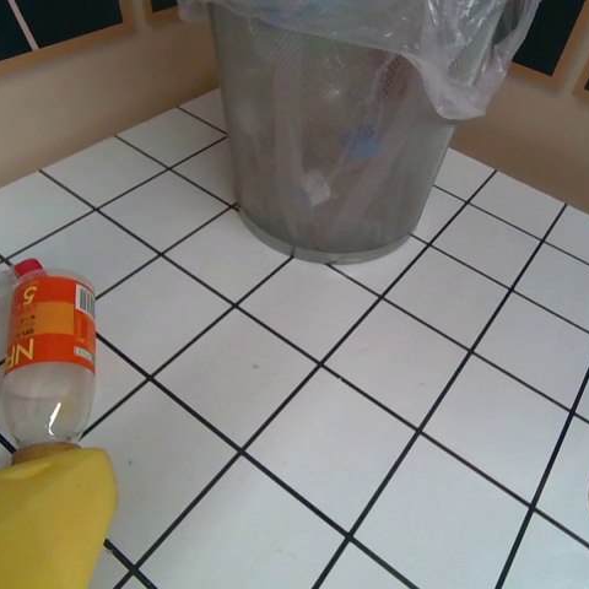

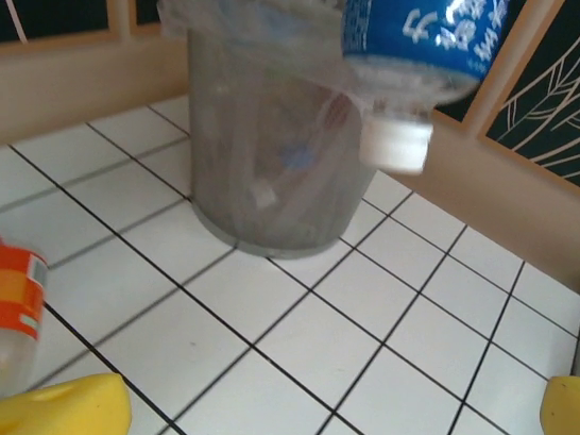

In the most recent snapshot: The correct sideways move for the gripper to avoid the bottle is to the left.
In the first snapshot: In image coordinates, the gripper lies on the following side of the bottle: right.
